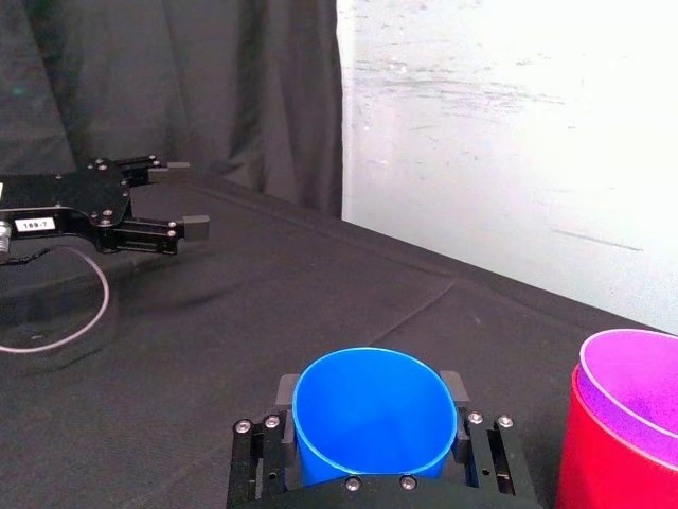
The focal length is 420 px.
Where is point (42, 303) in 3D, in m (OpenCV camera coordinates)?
(-0.267, 0.038, 0.368)

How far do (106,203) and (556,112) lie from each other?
0.589m

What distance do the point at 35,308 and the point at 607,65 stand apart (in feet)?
2.308

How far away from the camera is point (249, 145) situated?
2.707 ft

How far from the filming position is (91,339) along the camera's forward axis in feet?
1.057

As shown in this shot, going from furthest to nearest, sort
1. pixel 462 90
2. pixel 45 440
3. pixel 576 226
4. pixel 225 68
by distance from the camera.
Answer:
pixel 225 68 > pixel 462 90 > pixel 576 226 > pixel 45 440

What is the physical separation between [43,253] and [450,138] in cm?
61.6

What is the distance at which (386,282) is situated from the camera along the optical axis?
0.407 meters

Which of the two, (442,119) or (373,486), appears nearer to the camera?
(373,486)

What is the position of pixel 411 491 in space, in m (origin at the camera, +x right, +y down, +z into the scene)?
(0.019, 0.063, 0.113)

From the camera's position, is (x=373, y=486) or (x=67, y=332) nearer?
(x=373, y=486)

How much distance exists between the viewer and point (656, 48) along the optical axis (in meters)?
0.501

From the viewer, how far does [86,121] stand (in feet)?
2.160

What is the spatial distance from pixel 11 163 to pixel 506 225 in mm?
781

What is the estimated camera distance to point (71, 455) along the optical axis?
0.229 metres

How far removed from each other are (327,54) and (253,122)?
19.1 centimetres

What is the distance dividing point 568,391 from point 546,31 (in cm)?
52.2

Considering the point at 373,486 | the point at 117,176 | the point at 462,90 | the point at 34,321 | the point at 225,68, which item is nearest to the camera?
the point at 373,486

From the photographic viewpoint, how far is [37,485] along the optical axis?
0.213 metres

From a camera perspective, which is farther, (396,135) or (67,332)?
(396,135)

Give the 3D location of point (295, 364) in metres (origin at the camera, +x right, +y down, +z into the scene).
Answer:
(-0.034, 0.074, 0.299)

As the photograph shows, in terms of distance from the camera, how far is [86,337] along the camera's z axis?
325 mm

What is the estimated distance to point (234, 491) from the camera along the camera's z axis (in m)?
0.133
